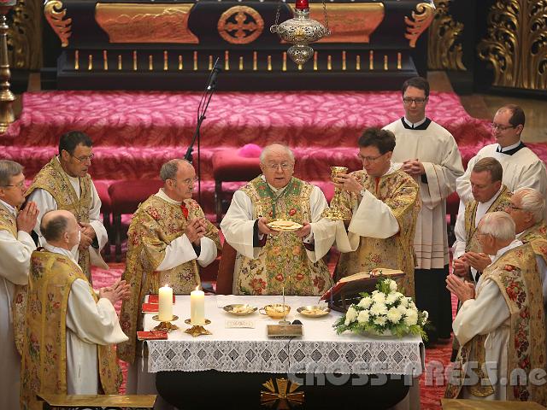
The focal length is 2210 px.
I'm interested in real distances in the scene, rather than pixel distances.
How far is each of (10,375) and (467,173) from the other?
4.06m

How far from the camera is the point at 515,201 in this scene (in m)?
12.9

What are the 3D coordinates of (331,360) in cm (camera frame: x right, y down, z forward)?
(32, 85, 1209)

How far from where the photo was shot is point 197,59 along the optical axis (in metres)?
26.0

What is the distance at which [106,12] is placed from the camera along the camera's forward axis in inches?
1002

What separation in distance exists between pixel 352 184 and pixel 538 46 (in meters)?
15.9

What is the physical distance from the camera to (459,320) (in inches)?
475

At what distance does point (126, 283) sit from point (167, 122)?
9994mm

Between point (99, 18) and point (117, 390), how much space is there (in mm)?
13582

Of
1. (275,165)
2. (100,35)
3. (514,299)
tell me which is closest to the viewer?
(514,299)

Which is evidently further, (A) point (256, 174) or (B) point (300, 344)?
(A) point (256, 174)

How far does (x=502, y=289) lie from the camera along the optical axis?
38.9 feet

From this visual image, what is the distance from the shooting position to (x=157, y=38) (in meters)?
25.7

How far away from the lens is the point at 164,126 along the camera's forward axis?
23590mm

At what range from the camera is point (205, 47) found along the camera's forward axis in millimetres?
25888

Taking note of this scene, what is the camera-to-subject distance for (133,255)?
13.7 metres

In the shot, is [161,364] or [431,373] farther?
[431,373]

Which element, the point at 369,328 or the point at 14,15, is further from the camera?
the point at 14,15

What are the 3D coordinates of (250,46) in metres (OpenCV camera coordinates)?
(-0.27, -1.86, 25.87)

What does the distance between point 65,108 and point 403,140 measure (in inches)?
331

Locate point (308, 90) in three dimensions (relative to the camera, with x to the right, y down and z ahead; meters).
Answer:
(0.41, -1.34, 25.99)

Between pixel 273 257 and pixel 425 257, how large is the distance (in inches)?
90.0

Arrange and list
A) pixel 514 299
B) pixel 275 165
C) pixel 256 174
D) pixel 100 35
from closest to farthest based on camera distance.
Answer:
pixel 514 299, pixel 275 165, pixel 256 174, pixel 100 35
